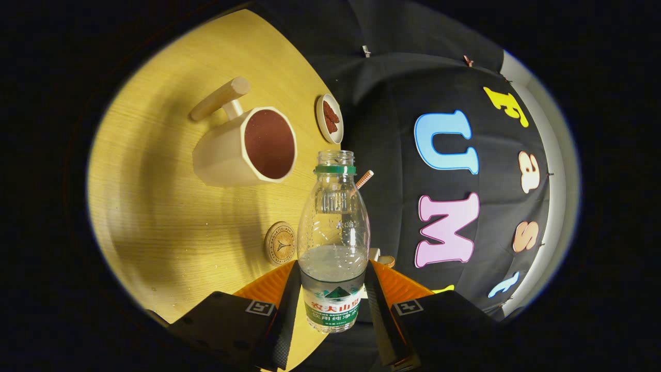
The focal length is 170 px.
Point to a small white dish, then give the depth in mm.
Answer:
[329, 119], 578 mm

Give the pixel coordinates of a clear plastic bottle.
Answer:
(334, 222)

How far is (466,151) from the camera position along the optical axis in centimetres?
56.6

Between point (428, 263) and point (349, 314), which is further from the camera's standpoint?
point (428, 263)

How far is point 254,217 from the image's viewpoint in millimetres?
237

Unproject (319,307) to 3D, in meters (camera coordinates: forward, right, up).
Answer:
(0.111, -0.014, -0.112)

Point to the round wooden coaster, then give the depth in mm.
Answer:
(280, 243), 271 mm

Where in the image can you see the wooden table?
[155,217]

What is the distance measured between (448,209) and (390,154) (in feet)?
1.201

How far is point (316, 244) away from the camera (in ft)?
0.358

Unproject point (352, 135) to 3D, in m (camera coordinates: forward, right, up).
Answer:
(0.744, 0.079, 0.307)

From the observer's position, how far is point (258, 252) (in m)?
0.227

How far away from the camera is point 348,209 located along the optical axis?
111 millimetres

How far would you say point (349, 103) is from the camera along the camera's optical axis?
0.771m

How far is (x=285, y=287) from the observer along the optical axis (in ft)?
0.307

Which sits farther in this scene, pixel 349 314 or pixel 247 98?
pixel 247 98

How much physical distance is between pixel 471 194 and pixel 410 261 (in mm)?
430

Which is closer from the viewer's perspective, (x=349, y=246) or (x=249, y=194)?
(x=349, y=246)

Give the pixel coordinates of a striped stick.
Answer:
(364, 179)

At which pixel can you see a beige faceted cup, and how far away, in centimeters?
[232, 155], 11.2 centimeters

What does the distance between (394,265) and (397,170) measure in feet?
1.561

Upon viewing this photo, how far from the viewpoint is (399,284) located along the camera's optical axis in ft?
0.308

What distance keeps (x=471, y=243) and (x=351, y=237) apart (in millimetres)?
771
